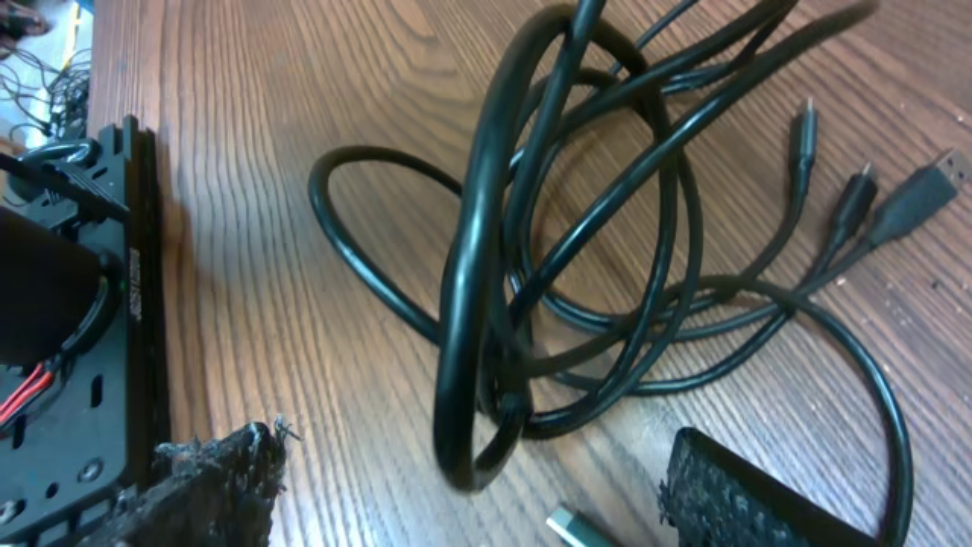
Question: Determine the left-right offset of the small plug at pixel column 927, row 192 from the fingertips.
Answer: 0.161 m to the right

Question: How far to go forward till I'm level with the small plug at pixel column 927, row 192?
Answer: roughly 0.102 m

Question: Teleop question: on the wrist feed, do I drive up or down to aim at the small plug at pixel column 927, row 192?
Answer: up

